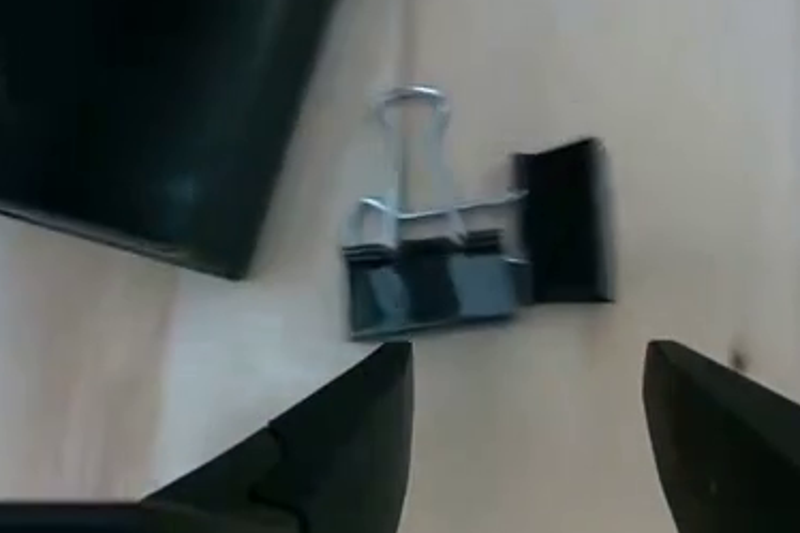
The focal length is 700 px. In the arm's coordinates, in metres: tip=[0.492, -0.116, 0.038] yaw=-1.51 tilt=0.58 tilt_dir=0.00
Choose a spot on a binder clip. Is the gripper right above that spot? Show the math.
Binder clip: at (445, 281)
Going straight down, the gripper lands at: (515, 386)
Offset right in the picture ≈ -0.014 m
Offset up in the picture ≈ 0.021 m
Picture right, in the arm's axes = (cos(yaw), sin(yaw)) = (cos(-1.51), sin(-1.51)) = (0.061, -0.998)
Picture up, in the arm's axes = (-sin(yaw), cos(yaw)) = (0.998, 0.061)
Move = offset right · picture right + offset up · picture up = -0.014 · (0.061, -0.998) + 0.021 · (0.998, 0.061) = (0.020, 0.015) m
Goal = tip + move = (0.492, -0.116) + (0.020, 0.015) = (0.512, -0.101) m
Distance to move = √(0.020² + 0.015²) = 0.025 m
Lined up (within 0.02 m)? 0.025 ≥ 0.02, so no
